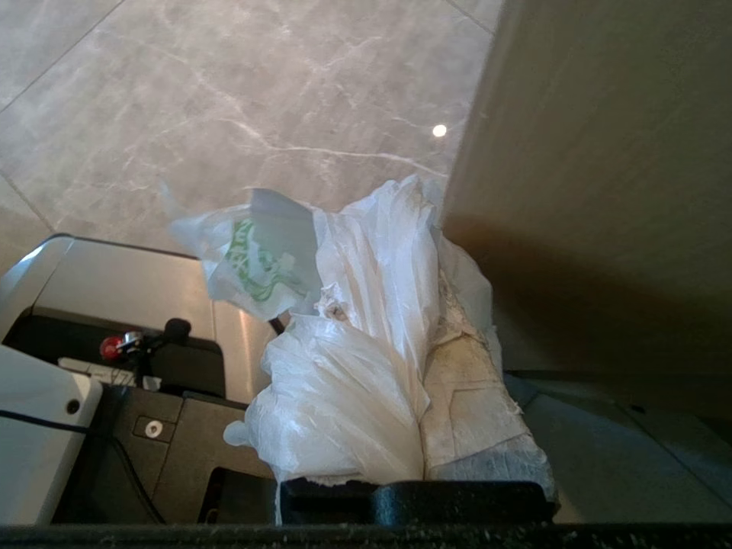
From the viewpoint of this photo, the surface at <591, 30> is 0.16 meters away.
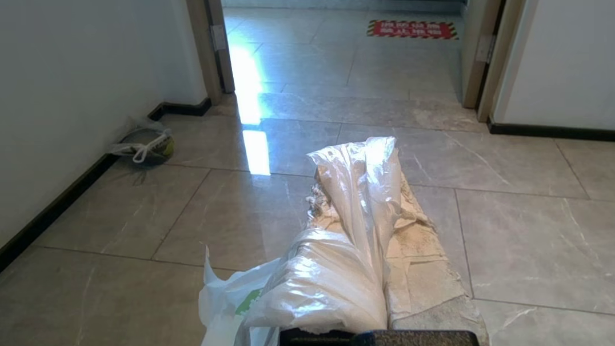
From the viewpoint of this photo, the surface at <435, 117> is 1.54 meters away.
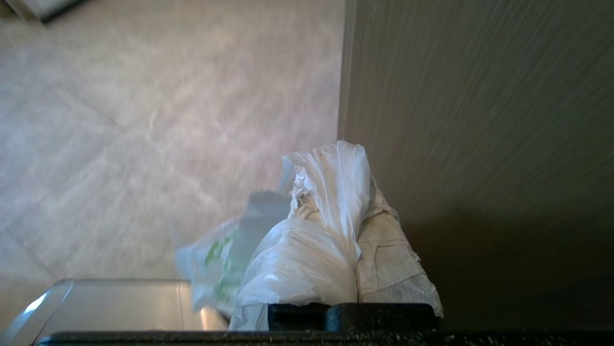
From the viewpoint of this photo, the surface at <330, 28> is 1.27 meters away.
